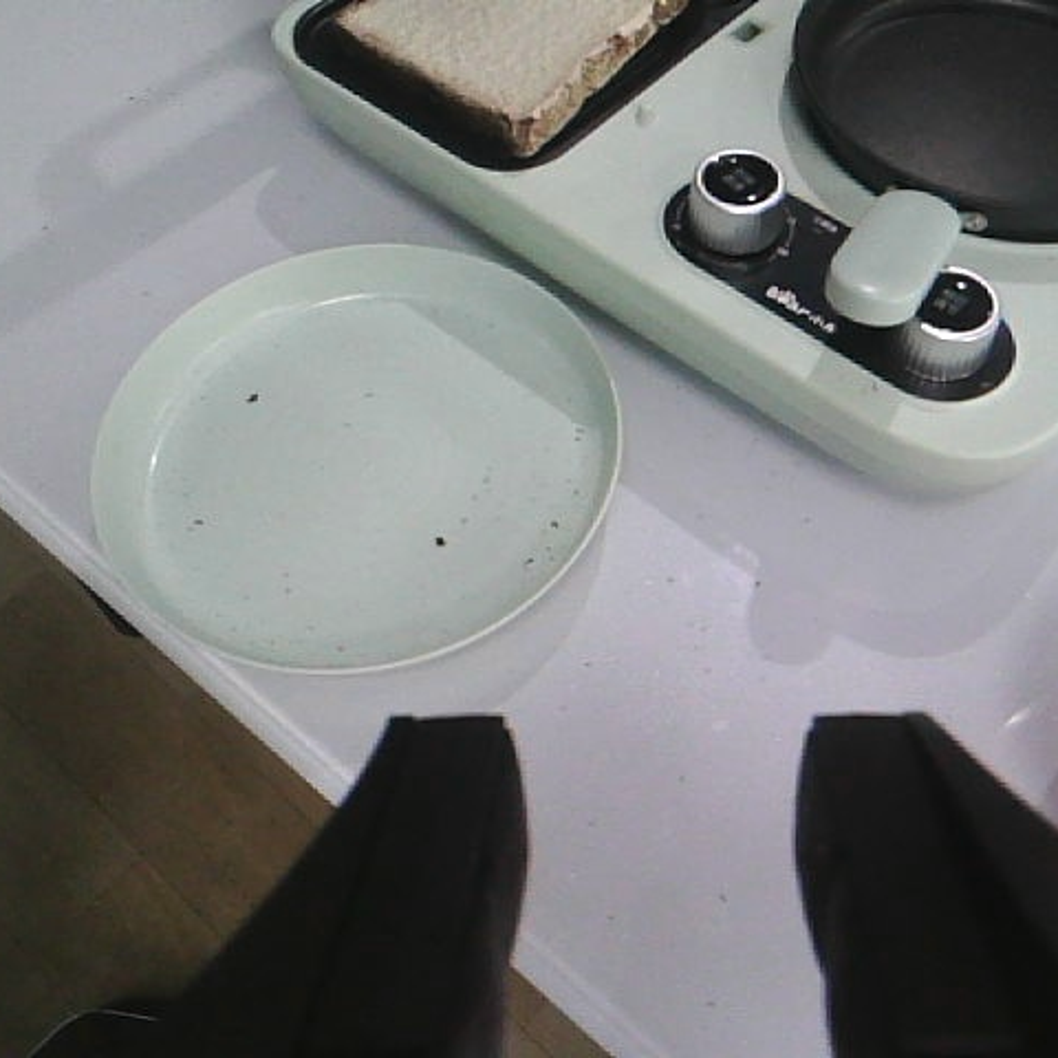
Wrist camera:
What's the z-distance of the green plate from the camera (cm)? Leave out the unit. 40.4
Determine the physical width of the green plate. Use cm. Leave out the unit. 18.3
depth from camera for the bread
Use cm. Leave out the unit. 41.6
